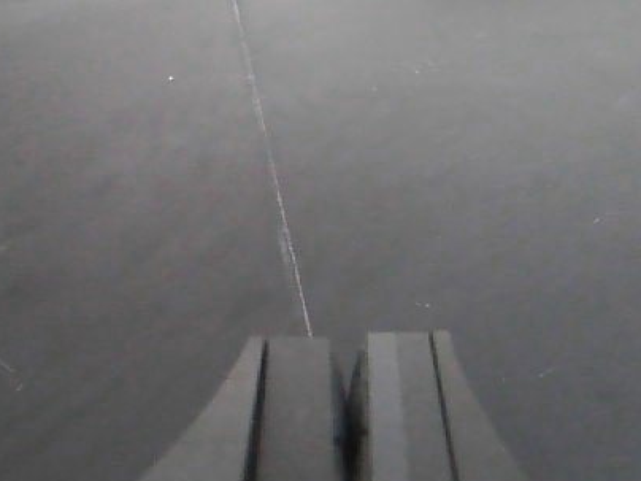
1. Tell me: the spot at pixel 214,348 or the spot at pixel 565,76, which is nearer the camera?
The spot at pixel 214,348.
2. Tell me: the spot at pixel 16,111 or the spot at pixel 13,465, which is nearer the camera?
The spot at pixel 13,465.
3. Tell me: the spot at pixel 589,456 or the spot at pixel 543,138, which is nearer the camera?
The spot at pixel 589,456.
4. How far off is the spot at pixel 5,240 from whoever took this picture?
37.5 cm.
5. Now find how far the spot at pixel 16,111 is from the spot at pixel 543,138.
30.7 cm.
